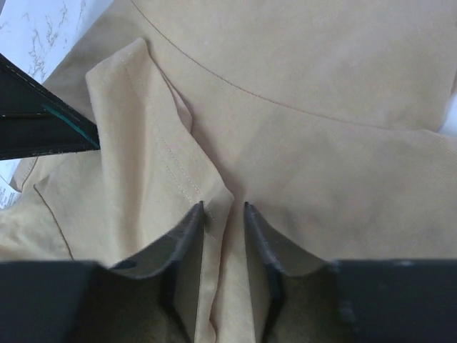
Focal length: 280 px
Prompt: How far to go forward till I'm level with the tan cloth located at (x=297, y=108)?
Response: 4.0 centimeters

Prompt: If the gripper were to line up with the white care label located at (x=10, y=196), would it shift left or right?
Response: left

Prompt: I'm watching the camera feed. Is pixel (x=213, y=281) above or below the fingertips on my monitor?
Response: below

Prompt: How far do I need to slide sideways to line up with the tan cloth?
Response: right: 3.9 centimeters

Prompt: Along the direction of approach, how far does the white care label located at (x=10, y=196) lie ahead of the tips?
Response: 8.2 centimeters

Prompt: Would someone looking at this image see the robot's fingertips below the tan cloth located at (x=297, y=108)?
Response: yes

